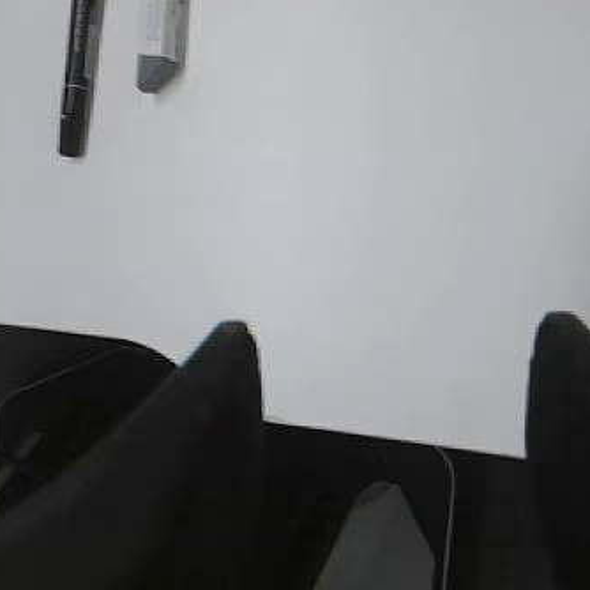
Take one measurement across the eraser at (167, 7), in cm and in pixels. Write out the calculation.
True span ≈ 1.7 cm
Endpoints: (142, 6), (186, 9)
Span in the image = √((186 − 142)² + (9 − 6)²) = 44 px
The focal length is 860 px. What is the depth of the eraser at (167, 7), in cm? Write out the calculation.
Depth = focal length × true span / span in the image = 860 × 1.7 / 44 = 33.2 cm
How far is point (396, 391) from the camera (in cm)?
32.9
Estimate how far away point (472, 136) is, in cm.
32.8
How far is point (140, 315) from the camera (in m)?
0.342
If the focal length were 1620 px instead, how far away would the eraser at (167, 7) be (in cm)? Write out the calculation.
Depth = focal length × true span / span in the image = 1620 × 1.7 / 44 = 62.6 cm
